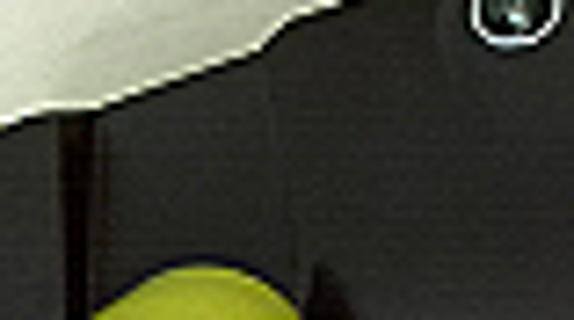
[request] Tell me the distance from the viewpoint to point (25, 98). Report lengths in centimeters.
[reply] 93.8
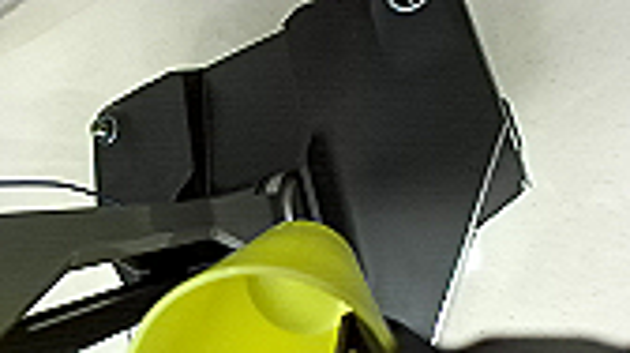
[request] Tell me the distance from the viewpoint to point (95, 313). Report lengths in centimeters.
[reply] 18.7
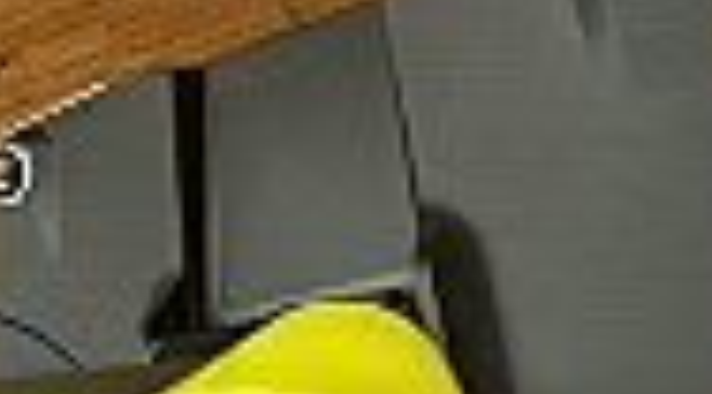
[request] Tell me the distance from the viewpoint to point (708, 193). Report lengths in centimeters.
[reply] 37.6
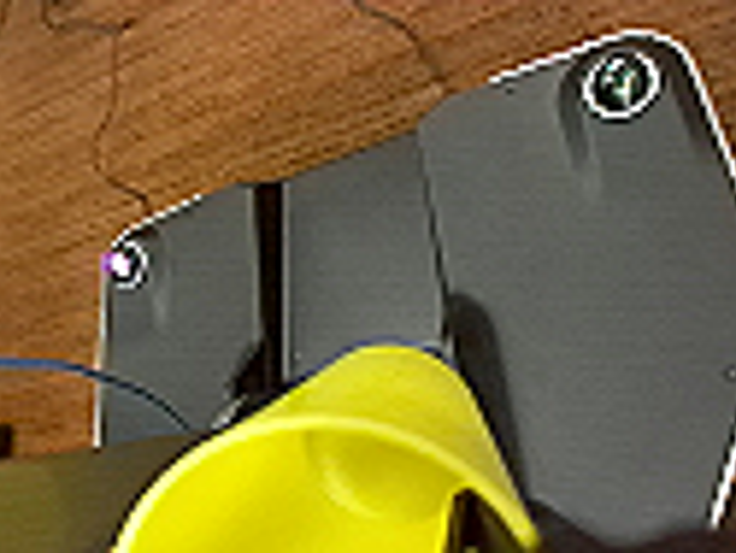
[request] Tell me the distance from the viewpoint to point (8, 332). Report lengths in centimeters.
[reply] 98.3
